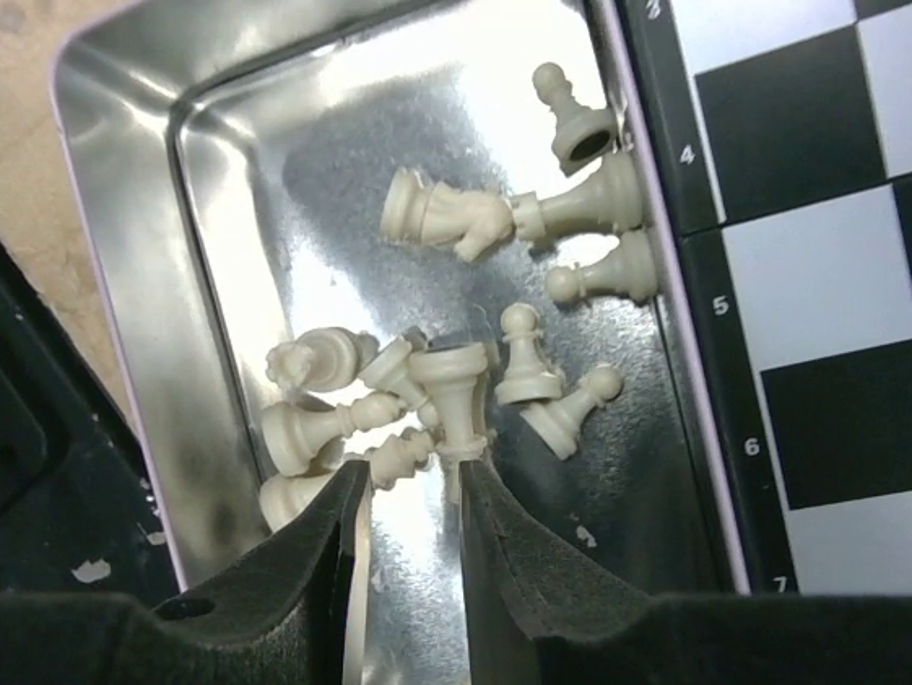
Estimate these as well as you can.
Prompt: Euclidean distance, fingertips → the chessboard at <875, 137>?
Options: 5 inches | 3 inches | 7 inches | 11 inches
Response: 5 inches

Prompt: What forward advance puts the fingertips level with the white pawn at <553, 418>, in inches? Roughly is fine.
Response: 1 inch.

Prompt: The white pawn at <553, 418> on the left side of the tool?
Options: Yes | No
Response: No

